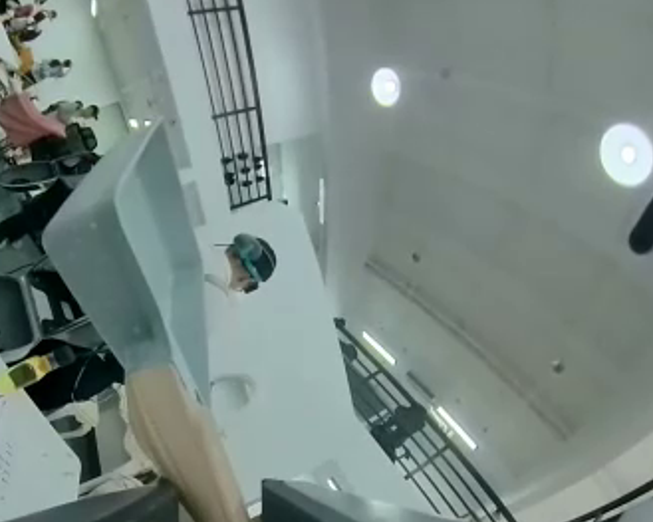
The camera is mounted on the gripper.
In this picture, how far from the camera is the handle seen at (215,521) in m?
0.07
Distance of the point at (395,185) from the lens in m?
5.67
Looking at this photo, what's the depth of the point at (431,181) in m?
5.07
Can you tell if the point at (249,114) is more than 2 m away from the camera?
Yes
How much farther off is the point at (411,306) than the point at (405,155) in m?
1.12
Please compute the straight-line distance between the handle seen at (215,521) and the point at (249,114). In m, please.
5.06
